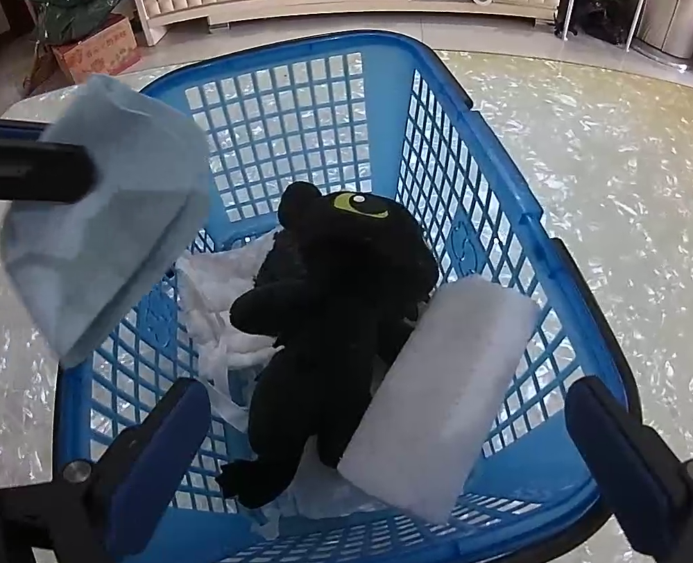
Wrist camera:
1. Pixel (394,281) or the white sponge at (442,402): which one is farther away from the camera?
Between pixel (394,281) and the white sponge at (442,402), the one lying at greater depth is pixel (394,281).
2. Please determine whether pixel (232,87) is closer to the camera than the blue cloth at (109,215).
No
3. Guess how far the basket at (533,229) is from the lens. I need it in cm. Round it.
The estimated depth of the basket at (533,229) from the camera is 13 centimetres.
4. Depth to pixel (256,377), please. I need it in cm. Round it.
The distance between the lens and pixel (256,377) is 22 centimetres.
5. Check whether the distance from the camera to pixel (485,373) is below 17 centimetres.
Yes
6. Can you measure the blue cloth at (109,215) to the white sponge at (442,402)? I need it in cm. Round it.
The vector from the blue cloth at (109,215) to the white sponge at (442,402) has a length of 12 centimetres.
